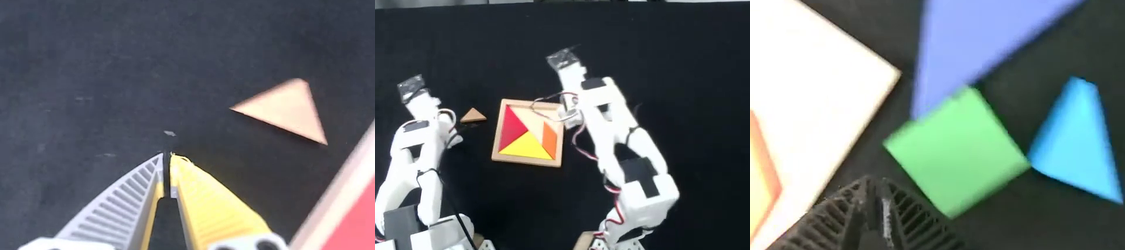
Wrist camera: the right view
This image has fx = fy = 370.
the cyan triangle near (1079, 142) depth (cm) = 13.0
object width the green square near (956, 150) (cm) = 3.8
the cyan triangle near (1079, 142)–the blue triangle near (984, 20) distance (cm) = 5.4
